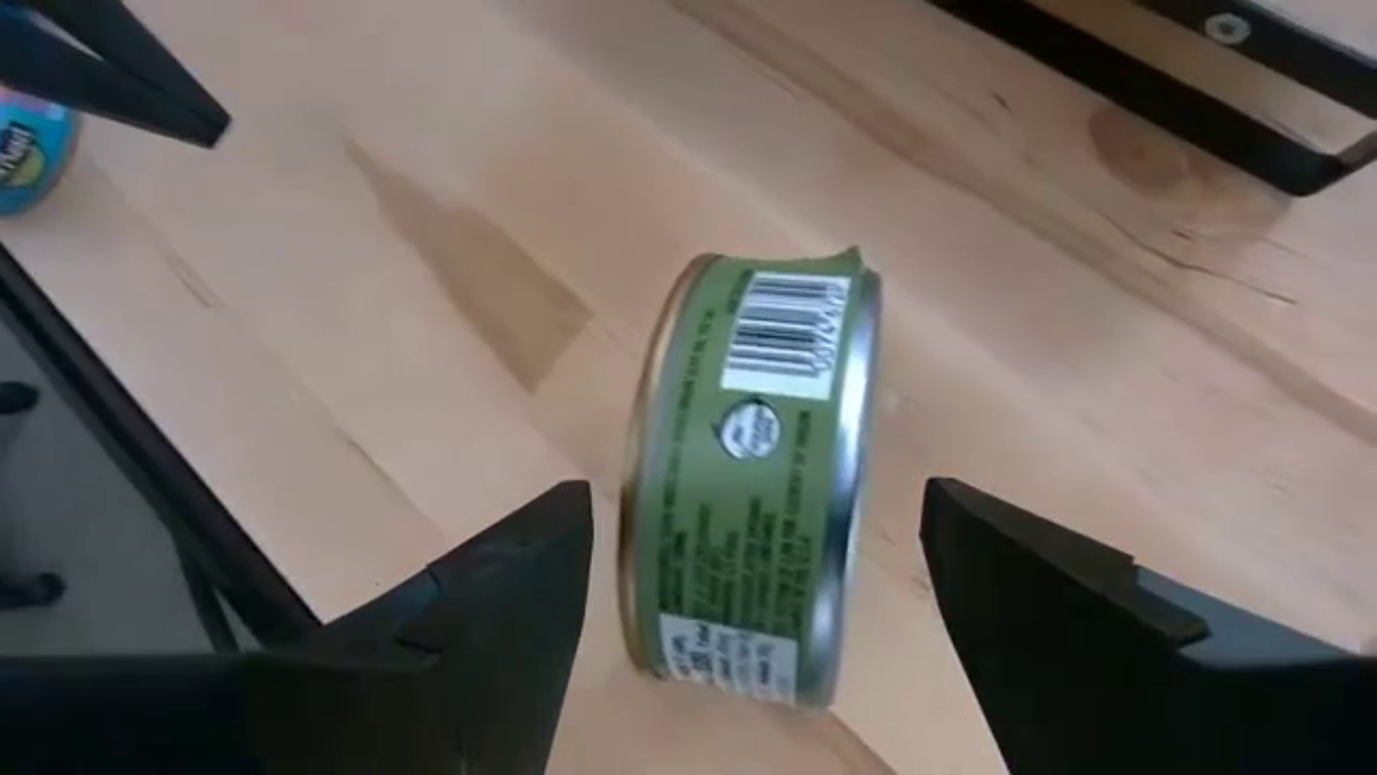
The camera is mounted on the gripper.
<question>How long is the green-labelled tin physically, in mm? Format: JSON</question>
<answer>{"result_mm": 70}</answer>
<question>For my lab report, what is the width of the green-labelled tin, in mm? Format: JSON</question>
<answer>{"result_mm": 35}</answer>
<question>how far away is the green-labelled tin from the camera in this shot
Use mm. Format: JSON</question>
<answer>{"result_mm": 102}</answer>
